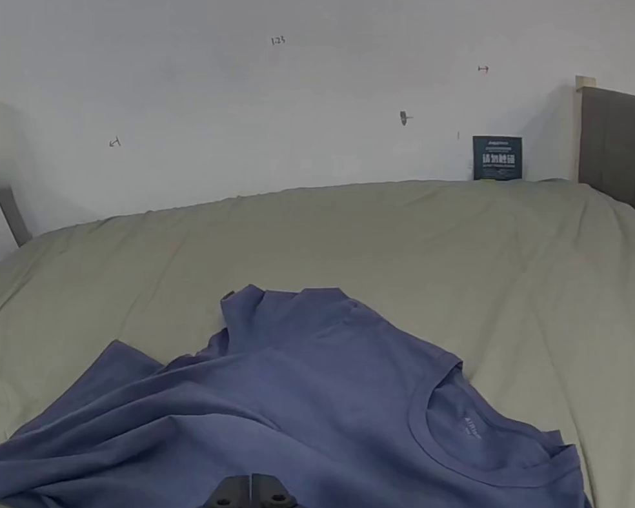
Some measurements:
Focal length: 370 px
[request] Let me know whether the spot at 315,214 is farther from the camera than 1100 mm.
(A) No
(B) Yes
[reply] A
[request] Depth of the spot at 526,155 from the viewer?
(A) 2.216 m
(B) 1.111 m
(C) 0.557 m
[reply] B
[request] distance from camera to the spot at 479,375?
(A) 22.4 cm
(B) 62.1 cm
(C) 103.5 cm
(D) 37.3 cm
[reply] D
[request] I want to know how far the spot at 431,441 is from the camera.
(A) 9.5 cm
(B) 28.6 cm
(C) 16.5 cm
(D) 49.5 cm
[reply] B
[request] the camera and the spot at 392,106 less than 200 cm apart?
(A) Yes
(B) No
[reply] A
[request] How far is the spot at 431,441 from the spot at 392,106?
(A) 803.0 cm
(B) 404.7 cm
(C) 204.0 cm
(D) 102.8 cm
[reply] D
